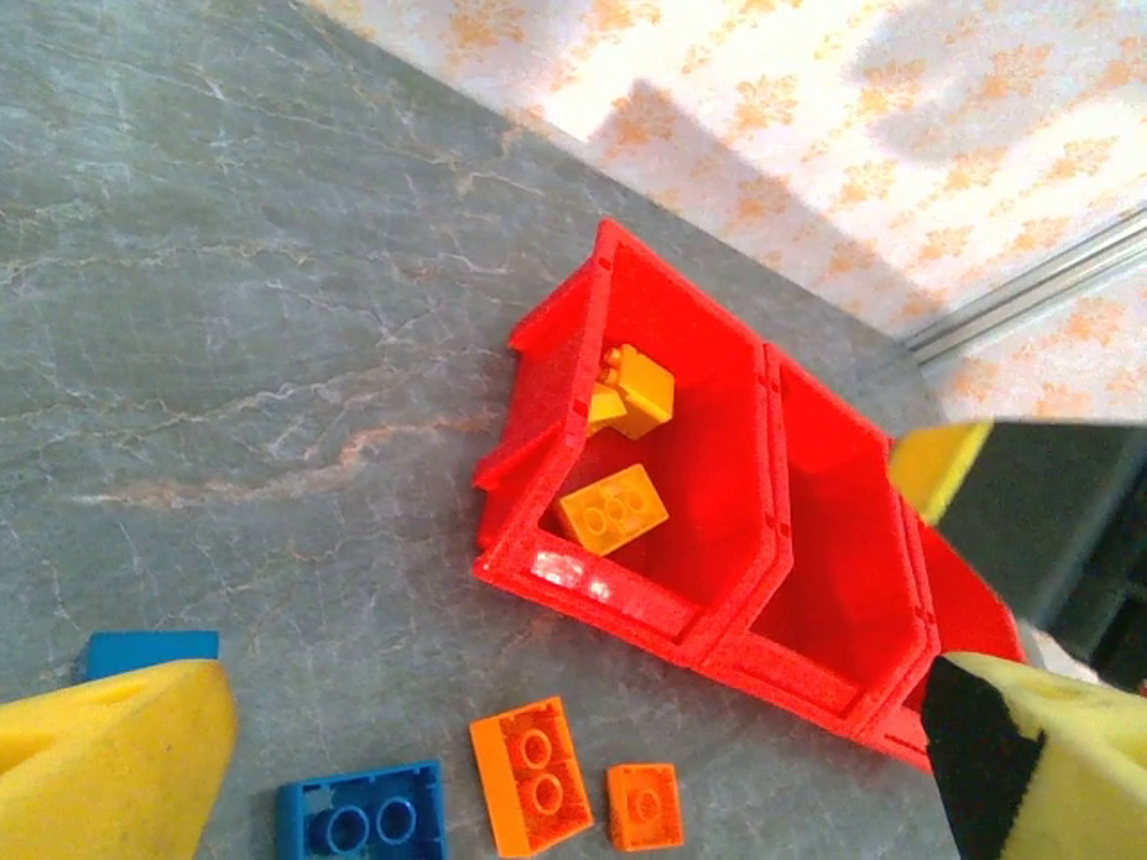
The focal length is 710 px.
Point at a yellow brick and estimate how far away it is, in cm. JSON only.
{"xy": [612, 511], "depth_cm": 34.2}
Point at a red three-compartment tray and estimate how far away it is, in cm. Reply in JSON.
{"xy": [735, 574], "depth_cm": 31.7}
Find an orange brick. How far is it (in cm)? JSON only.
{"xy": [524, 744], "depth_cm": 26.2}
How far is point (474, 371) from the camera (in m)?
0.36
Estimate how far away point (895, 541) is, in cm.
39.9
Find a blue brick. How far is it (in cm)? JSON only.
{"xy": [377, 814], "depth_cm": 22.1}
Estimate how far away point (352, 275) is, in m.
0.34
